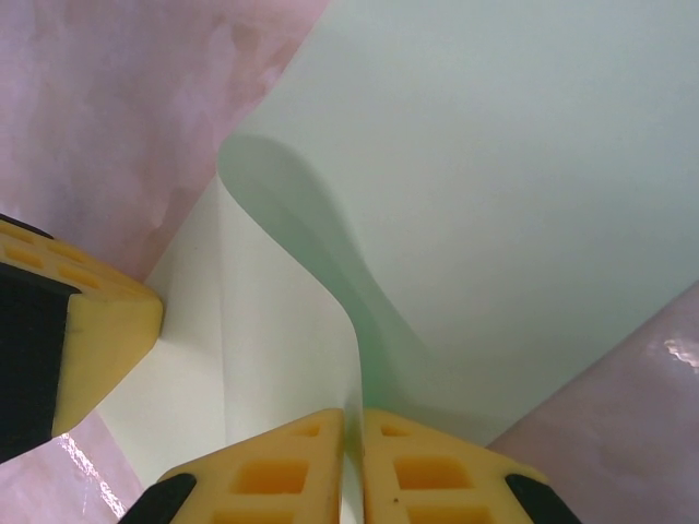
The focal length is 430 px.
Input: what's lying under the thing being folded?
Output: the pale sheet is lying on a shiny pinkish surface.
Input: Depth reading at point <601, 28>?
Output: ~7.8 cm
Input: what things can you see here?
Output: a pale sheet, yellow and black grippers, a pinkish surface
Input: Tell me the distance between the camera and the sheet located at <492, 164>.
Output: ~8.7 cm
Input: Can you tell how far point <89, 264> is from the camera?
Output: ~11.7 cm
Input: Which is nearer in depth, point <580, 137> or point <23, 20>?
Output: point <580, 137>
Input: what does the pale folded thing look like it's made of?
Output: paper, by the look of it
